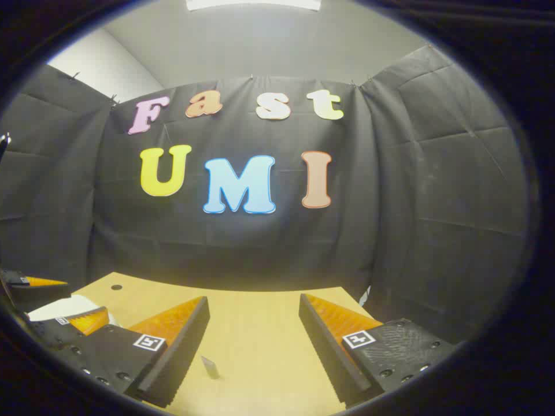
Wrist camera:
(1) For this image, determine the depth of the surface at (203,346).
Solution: Roughly 0.307 meters
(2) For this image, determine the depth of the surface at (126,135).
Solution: Roughly 0.856 meters
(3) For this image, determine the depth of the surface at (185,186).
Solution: Roughly 0.873 meters
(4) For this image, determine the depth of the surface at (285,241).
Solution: Roughly 0.823 meters
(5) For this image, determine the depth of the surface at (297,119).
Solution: Roughly 1.015 meters
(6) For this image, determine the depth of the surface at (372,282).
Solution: Roughly 0.793 meters
